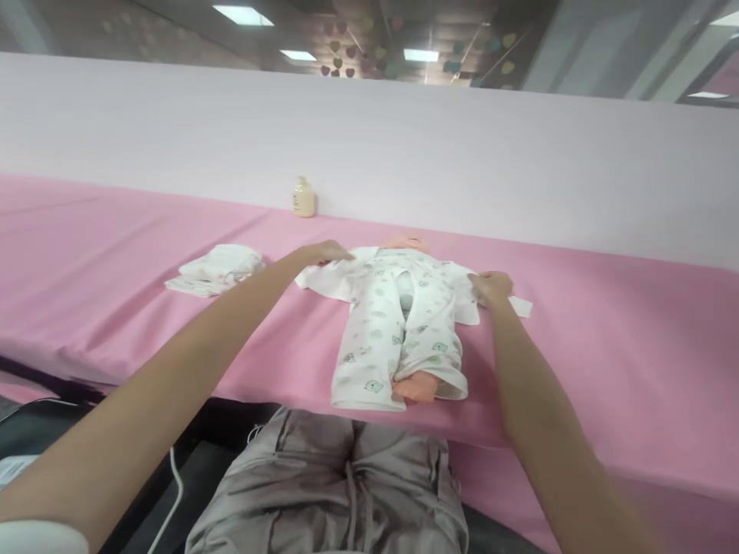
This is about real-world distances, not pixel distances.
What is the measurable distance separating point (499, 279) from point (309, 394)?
1.296 ft

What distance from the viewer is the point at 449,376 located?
304 millimetres

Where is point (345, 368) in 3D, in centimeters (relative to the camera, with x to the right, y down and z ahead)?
(-3.1, 15.2, 30.1)

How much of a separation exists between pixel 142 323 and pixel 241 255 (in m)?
0.221

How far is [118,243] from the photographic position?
0.561 metres

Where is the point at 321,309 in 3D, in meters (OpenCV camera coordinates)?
(-0.088, 0.077, 0.430)

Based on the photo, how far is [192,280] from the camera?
442 millimetres

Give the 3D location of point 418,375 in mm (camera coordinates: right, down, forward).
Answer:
(61, 163, 304)

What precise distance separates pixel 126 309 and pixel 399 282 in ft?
1.479

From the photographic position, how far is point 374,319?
1.134 feet

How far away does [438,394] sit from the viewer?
0.990 feet

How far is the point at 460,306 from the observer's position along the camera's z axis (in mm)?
498

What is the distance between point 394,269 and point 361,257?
0.111 m

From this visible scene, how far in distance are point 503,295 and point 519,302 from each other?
0.134m

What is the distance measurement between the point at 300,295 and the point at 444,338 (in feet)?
0.911

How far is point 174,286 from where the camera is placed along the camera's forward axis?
44.1cm

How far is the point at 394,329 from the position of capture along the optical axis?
1.133 ft

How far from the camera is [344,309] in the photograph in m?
0.433
